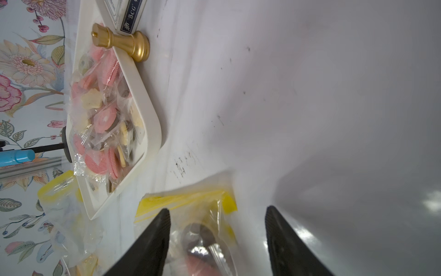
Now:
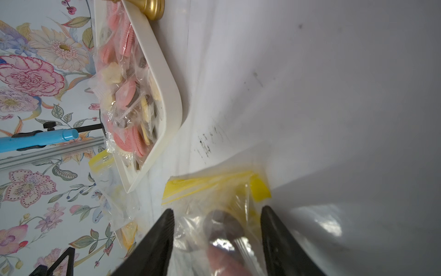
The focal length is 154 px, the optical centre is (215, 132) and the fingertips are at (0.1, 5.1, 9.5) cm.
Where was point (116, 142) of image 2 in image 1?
[87, 164]
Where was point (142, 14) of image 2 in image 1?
[129, 57]
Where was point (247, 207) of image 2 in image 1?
[219, 220]
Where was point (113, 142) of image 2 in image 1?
[82, 164]
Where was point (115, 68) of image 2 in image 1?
[95, 94]
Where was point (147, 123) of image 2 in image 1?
[125, 146]
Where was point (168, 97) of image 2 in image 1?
[150, 124]
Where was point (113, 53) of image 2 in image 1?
[94, 81]
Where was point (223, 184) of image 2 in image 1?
[200, 200]
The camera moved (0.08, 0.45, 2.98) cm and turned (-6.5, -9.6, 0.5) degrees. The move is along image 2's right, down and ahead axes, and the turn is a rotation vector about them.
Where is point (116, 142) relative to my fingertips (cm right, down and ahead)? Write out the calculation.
Same point in image 1: (87, 164)
Lens distortion: small
Corrected for the turn = (87, 164) rotated by (6.5, 9.6, -0.5) degrees = (127, 144)
Shift in x = 127 - 116 = 11 px
Pixels from centre = 127 - 215 = -88 px
Depth = (focal length * move right - pixels from centre * move ahead) / shift = (154 * 0.08 - (-88) * 2.98) / 11 = (12.32 - (-262.24)) / 11 = 274.56 / 11 = 25.0 cm
Right of the camera ≈ -16.0 cm
Down from the camera ≈ 1.5 cm
From the fingertips = (right, down, depth) - fingertips = (-16.0, 1.5, 25.0) - (0.1, 5.1, 9.5) = (-16.1, -3.6, 15.5) cm
Between the fingers? no
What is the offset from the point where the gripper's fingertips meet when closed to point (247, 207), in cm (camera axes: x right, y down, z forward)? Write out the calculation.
Same point in image 1: (219, 220)
Lens distortion: small, but non-square pixels can throw off triangulation
Depth ≈ 9.8 cm
Right of the camera ≈ 2.0 cm
Down from the camera ≈ 4.5 cm
From the fingertips = (right, down, depth) - fingertips = (2.0, 4.5, 9.8) - (0.1, 5.1, 9.5) = (1.9, -0.6, 0.3) cm
Between the fingers? maybe
